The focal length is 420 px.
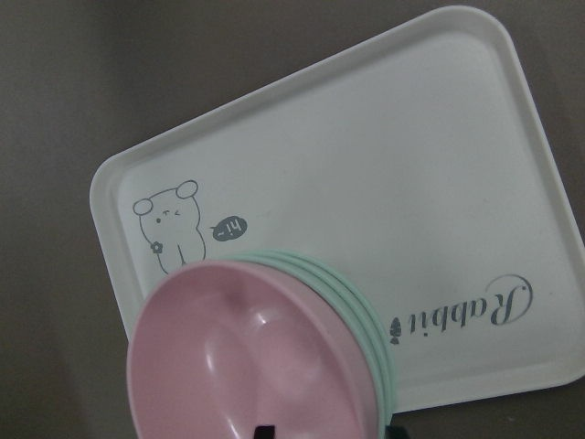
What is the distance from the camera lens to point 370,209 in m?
0.269

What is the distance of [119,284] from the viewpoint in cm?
33.0

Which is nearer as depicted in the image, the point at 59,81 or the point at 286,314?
the point at 286,314

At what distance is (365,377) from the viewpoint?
20.3cm

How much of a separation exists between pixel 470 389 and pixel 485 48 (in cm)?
19.9

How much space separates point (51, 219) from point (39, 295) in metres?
0.070

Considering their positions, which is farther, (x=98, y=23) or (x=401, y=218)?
(x=98, y=23)

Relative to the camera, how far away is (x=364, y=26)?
26.6 cm

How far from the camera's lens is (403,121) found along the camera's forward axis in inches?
10.23

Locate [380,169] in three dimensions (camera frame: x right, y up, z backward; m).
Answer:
(0.055, 0.030, -0.266)

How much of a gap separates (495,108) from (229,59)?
6.95 inches

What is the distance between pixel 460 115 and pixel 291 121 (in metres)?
0.105

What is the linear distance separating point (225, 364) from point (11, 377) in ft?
0.839

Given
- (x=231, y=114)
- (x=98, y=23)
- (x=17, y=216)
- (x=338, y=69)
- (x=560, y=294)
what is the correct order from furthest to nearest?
(x=17, y=216) → (x=98, y=23) → (x=231, y=114) → (x=338, y=69) → (x=560, y=294)

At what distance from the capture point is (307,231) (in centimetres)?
28.2

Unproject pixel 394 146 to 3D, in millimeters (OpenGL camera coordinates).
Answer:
(63, 44, -262)

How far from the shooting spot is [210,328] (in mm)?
260

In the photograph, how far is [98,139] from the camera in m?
0.337

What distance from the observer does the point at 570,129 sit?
0.767 feet

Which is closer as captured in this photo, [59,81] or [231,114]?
[231,114]

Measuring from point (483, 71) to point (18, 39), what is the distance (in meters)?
0.370

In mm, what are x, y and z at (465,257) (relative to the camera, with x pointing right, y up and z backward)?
(102, -23, -252)

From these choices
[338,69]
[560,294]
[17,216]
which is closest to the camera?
[560,294]
